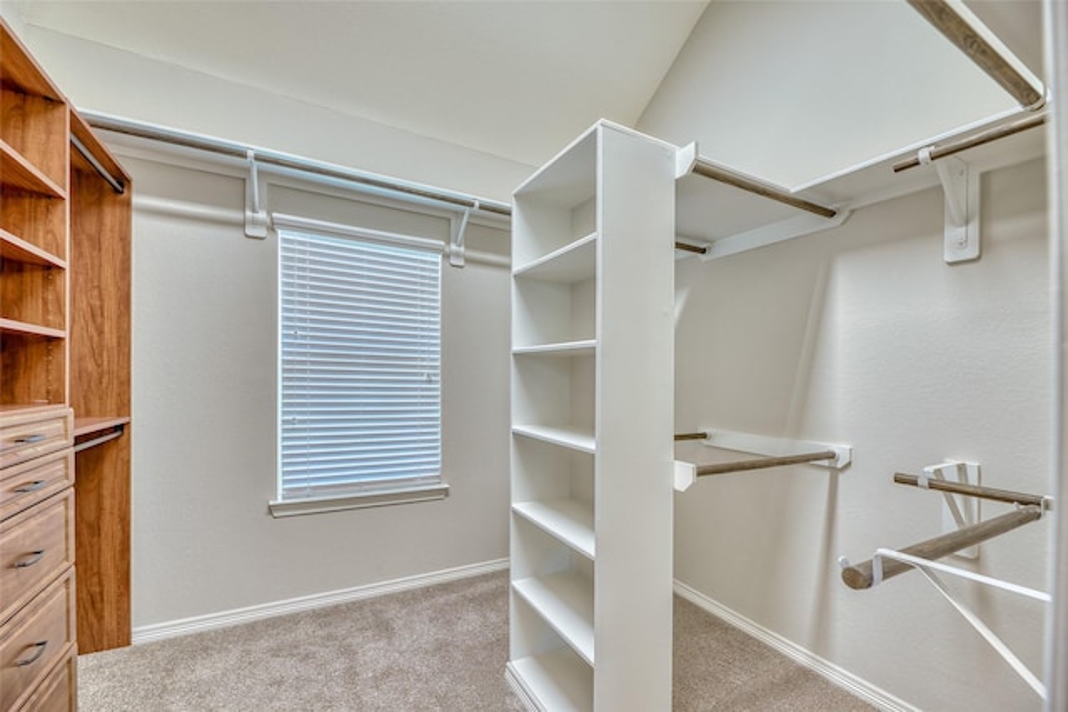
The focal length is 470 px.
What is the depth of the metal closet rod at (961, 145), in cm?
117.5
